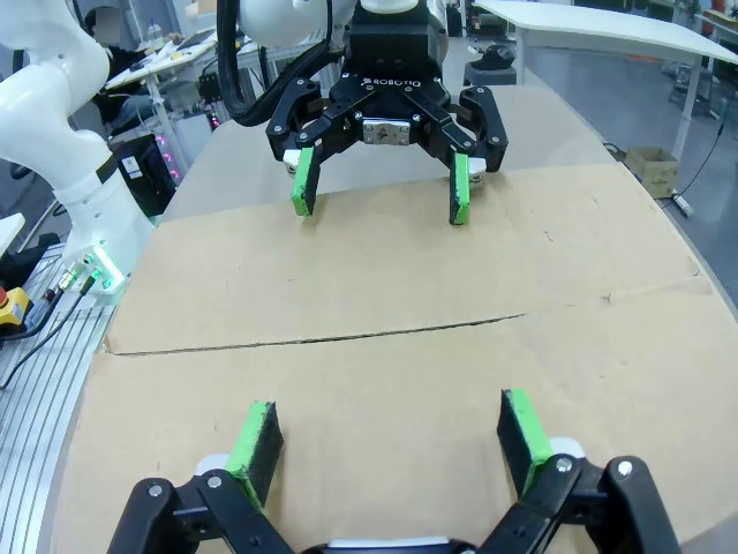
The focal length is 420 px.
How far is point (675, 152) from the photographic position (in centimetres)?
167.7

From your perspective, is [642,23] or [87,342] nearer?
[87,342]

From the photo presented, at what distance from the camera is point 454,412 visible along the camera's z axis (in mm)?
159

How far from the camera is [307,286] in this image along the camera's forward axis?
0.726ft

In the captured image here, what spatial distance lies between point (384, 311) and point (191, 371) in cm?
10.0

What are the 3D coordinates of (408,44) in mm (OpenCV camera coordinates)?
(25, -157, 239)

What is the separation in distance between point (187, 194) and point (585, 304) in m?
0.49

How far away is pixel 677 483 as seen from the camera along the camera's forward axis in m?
0.12

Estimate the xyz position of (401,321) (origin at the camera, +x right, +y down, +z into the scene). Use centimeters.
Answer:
(1.5, 1.7, 19.5)

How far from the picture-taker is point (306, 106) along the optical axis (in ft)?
0.91

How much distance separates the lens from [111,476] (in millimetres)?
151

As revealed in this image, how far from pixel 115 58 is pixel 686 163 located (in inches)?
140.75

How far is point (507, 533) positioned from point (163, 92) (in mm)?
2361

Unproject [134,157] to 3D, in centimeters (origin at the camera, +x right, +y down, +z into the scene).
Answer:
(-107.5, -58.5, 163.0)

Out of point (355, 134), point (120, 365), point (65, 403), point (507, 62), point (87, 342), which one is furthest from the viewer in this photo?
point (507, 62)

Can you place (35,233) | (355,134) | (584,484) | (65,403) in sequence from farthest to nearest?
1. (35,233)
2. (65,403)
3. (355,134)
4. (584,484)

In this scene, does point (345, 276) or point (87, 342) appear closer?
point (345, 276)

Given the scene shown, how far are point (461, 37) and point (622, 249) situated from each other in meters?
4.25

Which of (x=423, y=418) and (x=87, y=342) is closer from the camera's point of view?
(x=423, y=418)

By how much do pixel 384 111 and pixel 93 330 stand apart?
558 millimetres

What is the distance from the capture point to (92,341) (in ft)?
1.76

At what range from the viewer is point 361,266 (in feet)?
0.76

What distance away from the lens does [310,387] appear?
0.18 meters
